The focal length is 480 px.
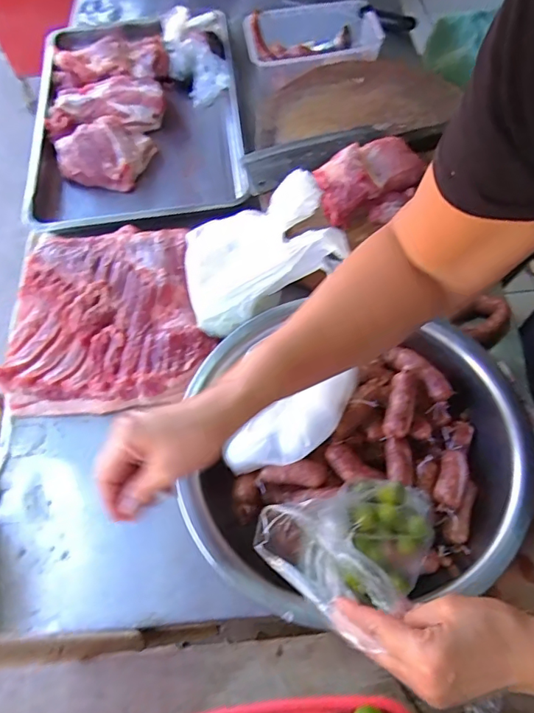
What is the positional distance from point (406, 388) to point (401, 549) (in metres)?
0.180

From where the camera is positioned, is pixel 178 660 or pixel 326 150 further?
pixel 326 150

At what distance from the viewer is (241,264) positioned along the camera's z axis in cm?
65.6

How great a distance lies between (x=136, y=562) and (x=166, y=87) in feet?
2.904

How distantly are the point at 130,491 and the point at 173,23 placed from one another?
100.7cm

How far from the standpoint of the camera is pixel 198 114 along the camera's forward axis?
3.233ft

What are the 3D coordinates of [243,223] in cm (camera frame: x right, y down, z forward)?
(-3.2, -18.1, 68.1)

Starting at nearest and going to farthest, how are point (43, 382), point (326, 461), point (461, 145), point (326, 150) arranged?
point (461, 145) → point (326, 461) → point (43, 382) → point (326, 150)

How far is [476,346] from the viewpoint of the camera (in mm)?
559

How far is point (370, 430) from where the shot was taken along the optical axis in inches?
22.49

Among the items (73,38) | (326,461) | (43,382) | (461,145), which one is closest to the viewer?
(461,145)

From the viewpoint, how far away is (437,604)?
35.3 centimetres

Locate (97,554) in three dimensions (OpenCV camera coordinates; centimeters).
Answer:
(-21.2, 24.8, 59.0)

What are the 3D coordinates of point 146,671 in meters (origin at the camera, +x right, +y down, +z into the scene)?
(-0.105, 0.277, 0.405)

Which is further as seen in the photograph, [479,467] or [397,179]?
[397,179]

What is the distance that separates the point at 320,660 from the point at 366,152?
24.86 inches

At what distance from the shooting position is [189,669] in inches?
15.82

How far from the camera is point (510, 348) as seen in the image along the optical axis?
0.692 metres

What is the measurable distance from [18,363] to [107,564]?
0.304 m

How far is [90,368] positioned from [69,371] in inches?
1.15

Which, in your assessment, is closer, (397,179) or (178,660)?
(178,660)

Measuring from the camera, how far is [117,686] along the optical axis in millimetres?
404

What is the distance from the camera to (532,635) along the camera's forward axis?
325 mm
